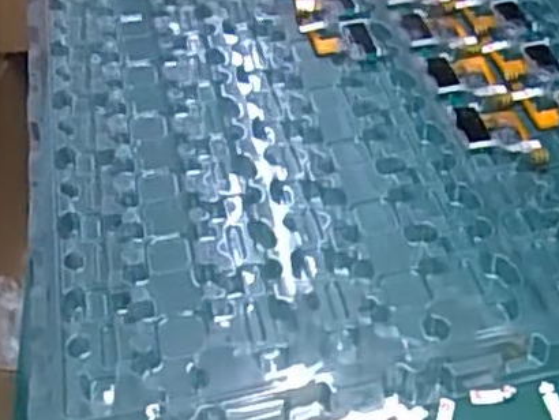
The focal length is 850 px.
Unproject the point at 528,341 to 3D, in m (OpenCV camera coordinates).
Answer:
(0.097, 0.051, 0.327)

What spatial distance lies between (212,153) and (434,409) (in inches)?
6.79

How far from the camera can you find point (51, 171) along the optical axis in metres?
0.402

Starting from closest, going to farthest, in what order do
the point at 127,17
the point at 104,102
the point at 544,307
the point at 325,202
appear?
the point at 544,307 < the point at 325,202 < the point at 104,102 < the point at 127,17

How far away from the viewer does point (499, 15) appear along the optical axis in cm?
49.7

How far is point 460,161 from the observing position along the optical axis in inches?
16.14

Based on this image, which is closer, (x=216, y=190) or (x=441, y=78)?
(x=216, y=190)

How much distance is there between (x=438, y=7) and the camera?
19.94 inches

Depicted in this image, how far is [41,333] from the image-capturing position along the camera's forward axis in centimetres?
34.0

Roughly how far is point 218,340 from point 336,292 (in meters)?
0.054

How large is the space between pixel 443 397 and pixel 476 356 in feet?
0.067

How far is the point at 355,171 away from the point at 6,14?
0.468 metres

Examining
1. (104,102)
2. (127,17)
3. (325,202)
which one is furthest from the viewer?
(127,17)

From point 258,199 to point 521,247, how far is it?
0.395ft

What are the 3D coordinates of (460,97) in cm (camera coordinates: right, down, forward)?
(9.6, -5.9, 44.5)

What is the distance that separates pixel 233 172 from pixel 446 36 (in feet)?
0.526

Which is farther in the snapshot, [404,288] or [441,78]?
[441,78]

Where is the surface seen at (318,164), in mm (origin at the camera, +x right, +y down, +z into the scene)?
(19, -22, 410)

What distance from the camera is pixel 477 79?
0.456 m

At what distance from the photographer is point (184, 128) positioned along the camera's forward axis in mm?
439

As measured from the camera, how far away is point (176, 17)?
1.650 ft

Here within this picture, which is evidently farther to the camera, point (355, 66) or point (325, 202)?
point (355, 66)

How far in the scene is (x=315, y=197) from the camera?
400 mm
